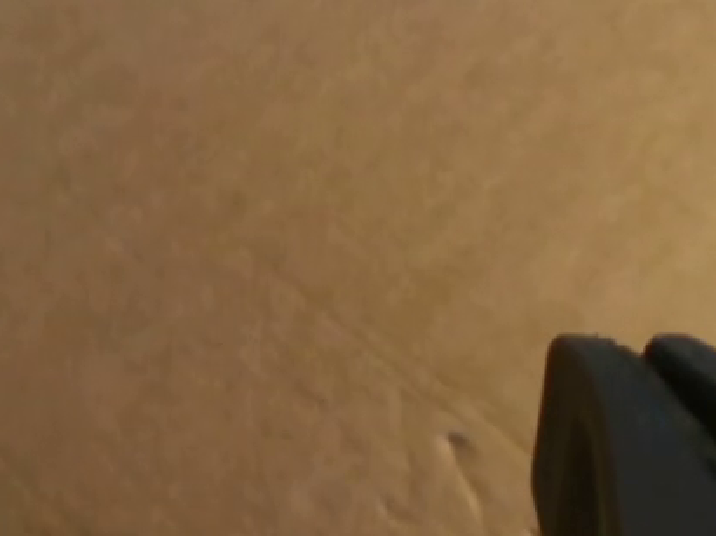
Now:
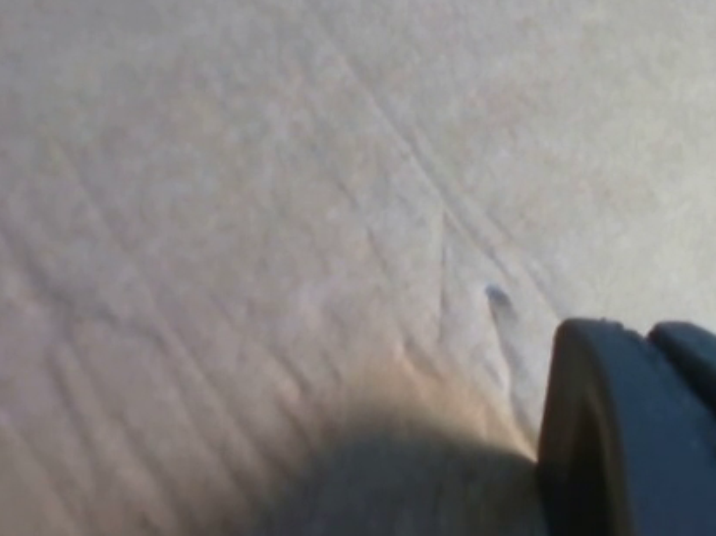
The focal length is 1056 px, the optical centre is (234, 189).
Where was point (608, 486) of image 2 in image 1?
on the gripper
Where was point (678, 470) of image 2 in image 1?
on the gripper
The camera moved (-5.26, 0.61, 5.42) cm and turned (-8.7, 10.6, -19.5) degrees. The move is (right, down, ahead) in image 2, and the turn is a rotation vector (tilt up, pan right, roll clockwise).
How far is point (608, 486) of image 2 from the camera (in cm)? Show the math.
Same point in image 1: it moves with the camera, so can't triangulate
Estimated depth ≈ 8.6 cm
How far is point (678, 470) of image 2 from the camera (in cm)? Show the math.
Same point in image 1: it moves with the camera, so can't triangulate
Estimated depth ≈ 8.5 cm
